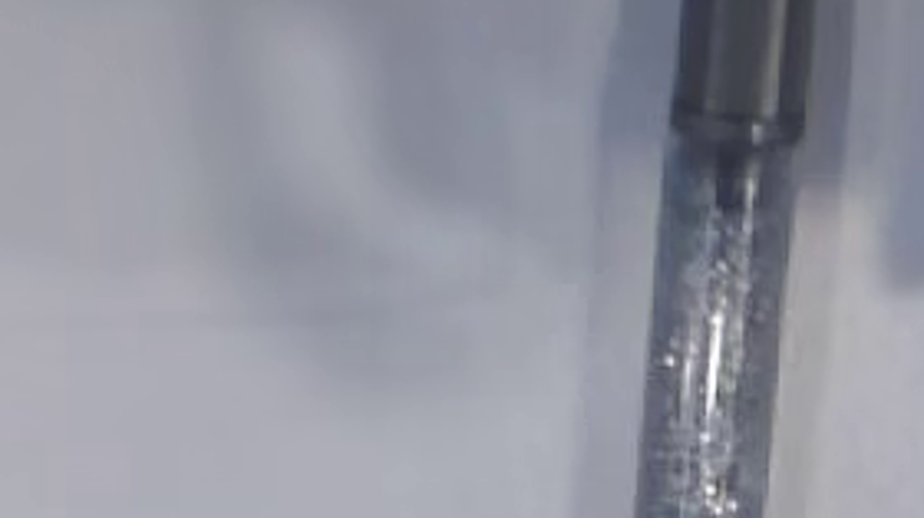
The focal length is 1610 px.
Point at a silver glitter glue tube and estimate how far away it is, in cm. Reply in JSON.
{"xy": [740, 107], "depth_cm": 16.4}
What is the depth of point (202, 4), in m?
0.177
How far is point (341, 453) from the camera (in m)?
0.193
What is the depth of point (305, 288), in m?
0.187
